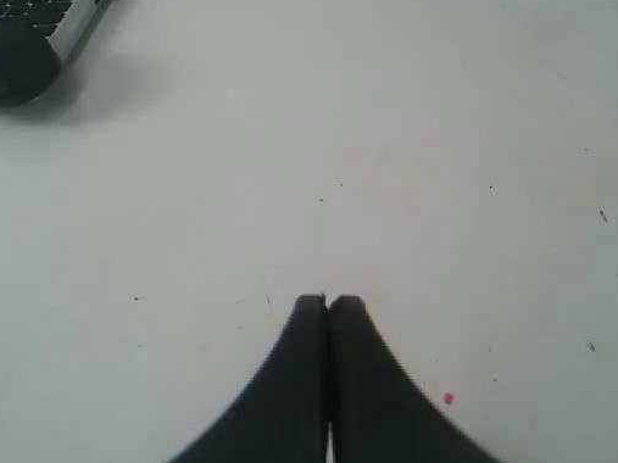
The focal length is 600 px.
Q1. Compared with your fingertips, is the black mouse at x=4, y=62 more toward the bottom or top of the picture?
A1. Top.

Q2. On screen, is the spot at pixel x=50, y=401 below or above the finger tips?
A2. Below.

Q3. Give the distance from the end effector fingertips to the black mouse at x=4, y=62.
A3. 13.5 inches.

